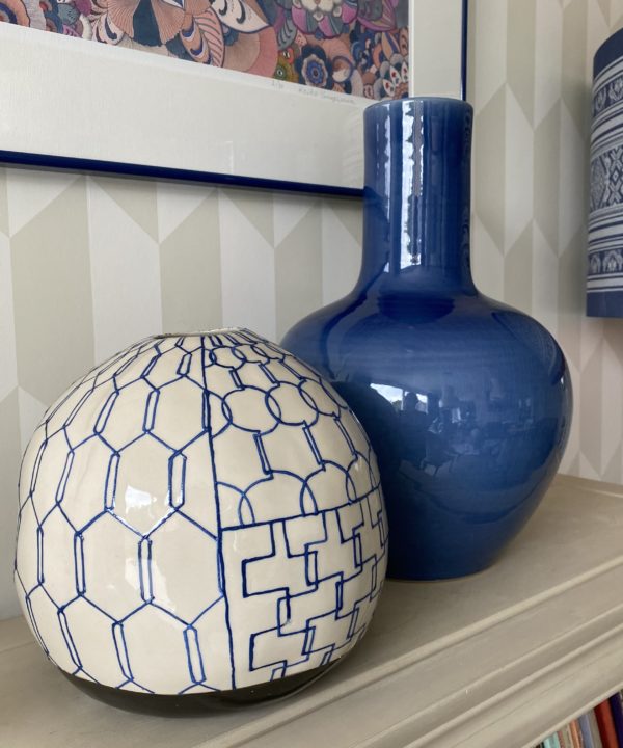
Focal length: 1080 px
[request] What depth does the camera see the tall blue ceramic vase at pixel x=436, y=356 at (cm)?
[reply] about 77.1 cm
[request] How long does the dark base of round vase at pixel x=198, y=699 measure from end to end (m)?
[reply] about 0.153 m
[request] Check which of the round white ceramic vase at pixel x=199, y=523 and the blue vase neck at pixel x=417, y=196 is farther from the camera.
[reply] the blue vase neck
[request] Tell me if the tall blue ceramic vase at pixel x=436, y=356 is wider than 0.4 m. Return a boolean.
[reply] false
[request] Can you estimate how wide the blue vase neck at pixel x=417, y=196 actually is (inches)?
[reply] about 3.2 in
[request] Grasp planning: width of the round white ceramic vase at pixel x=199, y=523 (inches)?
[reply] about 8.6 in
